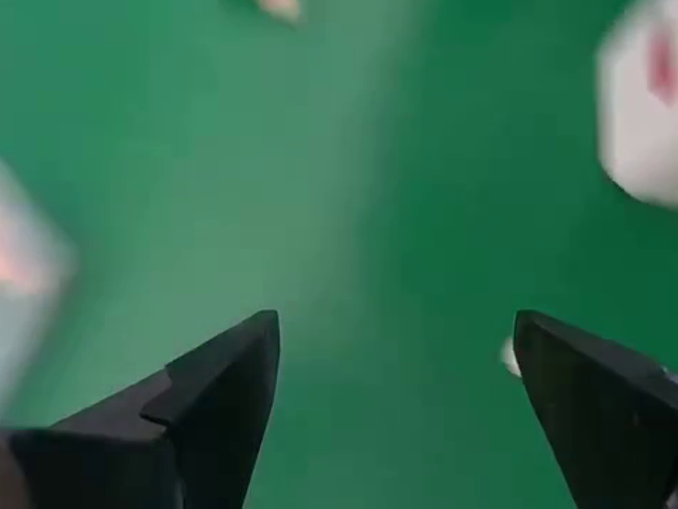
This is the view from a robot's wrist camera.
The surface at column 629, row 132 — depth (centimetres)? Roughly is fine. Approximately 30 centimetres.
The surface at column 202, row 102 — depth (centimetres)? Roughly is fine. Approximately 28 centimetres.
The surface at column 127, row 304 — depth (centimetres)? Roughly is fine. Approximately 24 centimetres.
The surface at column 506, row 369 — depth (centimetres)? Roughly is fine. Approximately 26 centimetres.
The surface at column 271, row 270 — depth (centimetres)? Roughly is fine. Approximately 26 centimetres.
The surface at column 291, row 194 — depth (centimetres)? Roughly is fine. Approximately 27 centimetres.
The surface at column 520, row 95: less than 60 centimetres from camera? yes
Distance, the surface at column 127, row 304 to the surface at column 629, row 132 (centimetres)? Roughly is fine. It comes to 33 centimetres.
